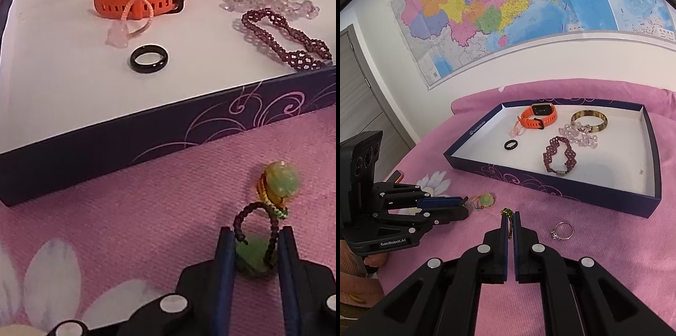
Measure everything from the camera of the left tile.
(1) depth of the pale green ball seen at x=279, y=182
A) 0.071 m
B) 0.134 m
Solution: B
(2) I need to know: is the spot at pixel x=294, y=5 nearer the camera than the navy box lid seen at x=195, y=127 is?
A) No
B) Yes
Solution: A
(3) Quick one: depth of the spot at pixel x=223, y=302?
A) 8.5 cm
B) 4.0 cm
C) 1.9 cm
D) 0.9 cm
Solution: A
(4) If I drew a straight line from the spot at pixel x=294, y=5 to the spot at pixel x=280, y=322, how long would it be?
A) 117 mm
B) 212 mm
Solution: B
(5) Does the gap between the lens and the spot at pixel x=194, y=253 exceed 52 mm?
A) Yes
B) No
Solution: A
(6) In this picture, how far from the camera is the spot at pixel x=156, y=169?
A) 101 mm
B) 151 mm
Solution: B
